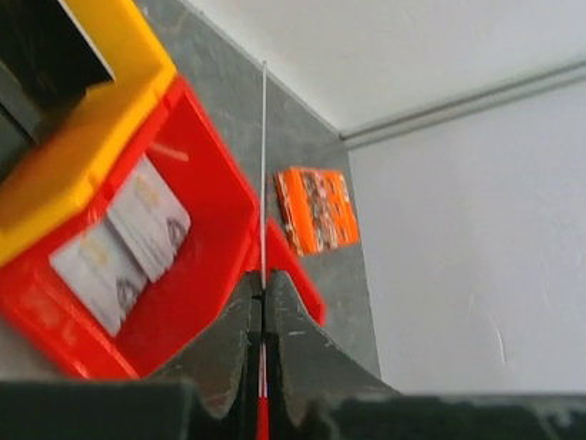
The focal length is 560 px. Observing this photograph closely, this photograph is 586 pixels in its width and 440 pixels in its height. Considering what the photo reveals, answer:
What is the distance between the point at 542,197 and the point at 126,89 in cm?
65.6

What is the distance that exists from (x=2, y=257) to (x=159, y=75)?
0.151m

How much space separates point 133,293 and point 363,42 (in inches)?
18.62

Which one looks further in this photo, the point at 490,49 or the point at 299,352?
the point at 490,49

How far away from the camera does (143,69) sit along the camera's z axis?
35.1 centimetres

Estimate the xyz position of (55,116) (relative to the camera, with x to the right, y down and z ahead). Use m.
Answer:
(-0.149, -0.065, 0.344)

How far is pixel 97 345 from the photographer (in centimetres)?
29.7

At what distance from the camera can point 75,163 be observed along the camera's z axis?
28.5 cm

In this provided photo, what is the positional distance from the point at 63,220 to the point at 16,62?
0.411 feet

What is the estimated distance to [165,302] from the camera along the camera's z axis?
1.216 feet

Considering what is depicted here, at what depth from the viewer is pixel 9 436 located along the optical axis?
0.031 metres

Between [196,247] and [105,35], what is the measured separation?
158 millimetres

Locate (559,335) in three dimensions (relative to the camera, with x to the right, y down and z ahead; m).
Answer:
(0.355, 0.153, 0.758)

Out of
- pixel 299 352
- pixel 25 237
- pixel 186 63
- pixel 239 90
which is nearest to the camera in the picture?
pixel 299 352

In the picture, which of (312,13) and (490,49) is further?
(490,49)

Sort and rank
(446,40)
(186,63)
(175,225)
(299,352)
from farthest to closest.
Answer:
(446,40), (186,63), (175,225), (299,352)

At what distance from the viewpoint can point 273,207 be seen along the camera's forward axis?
625 mm

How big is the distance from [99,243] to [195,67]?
0.807 ft

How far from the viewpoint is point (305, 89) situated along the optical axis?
794mm

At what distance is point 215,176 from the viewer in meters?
0.408

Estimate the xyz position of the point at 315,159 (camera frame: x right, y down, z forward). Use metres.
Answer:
(0.030, -0.084, 0.777)

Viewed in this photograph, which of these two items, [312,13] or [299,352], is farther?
[312,13]

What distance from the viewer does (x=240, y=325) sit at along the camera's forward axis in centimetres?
10.5
